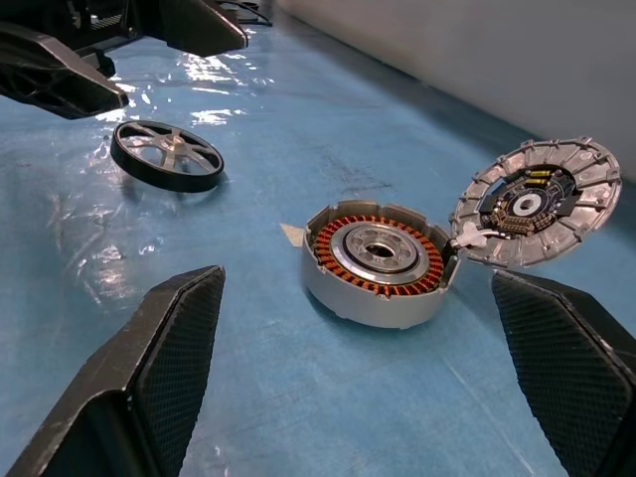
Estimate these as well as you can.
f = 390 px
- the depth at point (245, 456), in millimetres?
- 159 millimetres
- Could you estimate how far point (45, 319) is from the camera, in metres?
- 0.195 metres
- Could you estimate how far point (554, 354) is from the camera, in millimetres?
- 76 millimetres
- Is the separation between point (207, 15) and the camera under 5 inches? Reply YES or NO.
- NO
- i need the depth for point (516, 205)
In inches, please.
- 9.0 inches
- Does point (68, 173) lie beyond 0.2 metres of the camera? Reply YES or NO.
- YES
